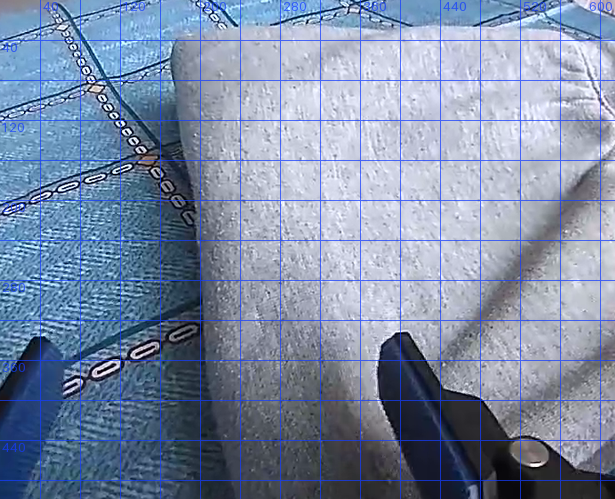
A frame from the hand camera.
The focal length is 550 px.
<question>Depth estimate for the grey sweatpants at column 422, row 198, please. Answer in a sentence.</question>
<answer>By my estimate, the grey sweatpants at column 422, row 198 are 20.0 centimetres from the camera.</answer>
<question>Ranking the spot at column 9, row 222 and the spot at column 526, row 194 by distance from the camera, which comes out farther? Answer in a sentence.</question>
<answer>Of the spot at column 9, row 222 and the spot at column 526, row 194, the camera is farther from the spot at column 9, row 222.</answer>
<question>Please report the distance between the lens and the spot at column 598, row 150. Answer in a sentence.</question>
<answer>The depth of the spot at column 598, row 150 is 21.8 centimetres.</answer>
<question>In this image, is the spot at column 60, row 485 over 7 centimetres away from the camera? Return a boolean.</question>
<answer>true</answer>
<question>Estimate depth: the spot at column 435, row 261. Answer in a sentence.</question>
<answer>Relative to the camera, the spot at column 435, row 261 sits at a depth of 18.2 centimetres.</answer>
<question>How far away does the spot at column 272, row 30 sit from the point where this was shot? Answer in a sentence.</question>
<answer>Looking through the camera, the spot at column 272, row 30 is about 25.5 centimetres away.</answer>
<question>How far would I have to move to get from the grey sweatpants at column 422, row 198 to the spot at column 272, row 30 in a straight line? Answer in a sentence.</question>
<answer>The 3D distance between the grey sweatpants at column 422, row 198 and the spot at column 272, row 30 comes to 12.0 centimetres.</answer>
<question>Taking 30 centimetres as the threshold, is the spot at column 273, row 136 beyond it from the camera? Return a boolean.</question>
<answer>false</answer>
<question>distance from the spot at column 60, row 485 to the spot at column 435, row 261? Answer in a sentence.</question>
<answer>The spot at column 60, row 485 and the spot at column 435, row 261 sit about 14.3 centimetres from each other.</answer>
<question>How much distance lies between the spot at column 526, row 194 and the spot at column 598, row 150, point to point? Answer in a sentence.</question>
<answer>Between the spot at column 526, row 194 and the spot at column 598, row 150, the distance is 4.9 centimetres.</answer>
